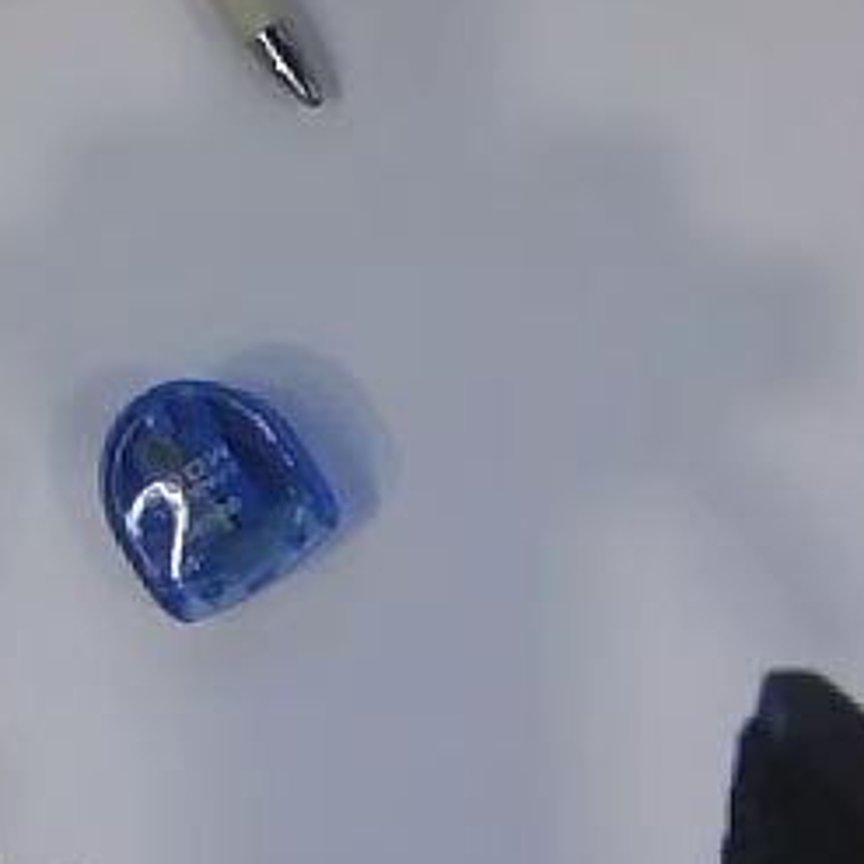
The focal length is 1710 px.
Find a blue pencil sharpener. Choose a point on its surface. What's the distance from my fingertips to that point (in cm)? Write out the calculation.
Where the fingertips would meet: at (342, 727), depth ≈ 12.1 cm
Blue pencil sharpener: at (218, 501), depth ≈ 30.3 cm
Forward = object depth - fingertip depth = 30.3 - 12.1 = 18.2 cm
Right of the fingertips ≈ -2.4 cm
Down from the fingertips ≈ -0.2 cm
Total distance = sqrt(forward^2 + right^2 + down^2) = sqrt(18.2^2 + (-2.4)^2 + (-0.2)^2) = 18.4 cm
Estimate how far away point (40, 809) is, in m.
0.32
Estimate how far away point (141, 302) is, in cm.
32.7
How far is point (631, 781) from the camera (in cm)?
30.2
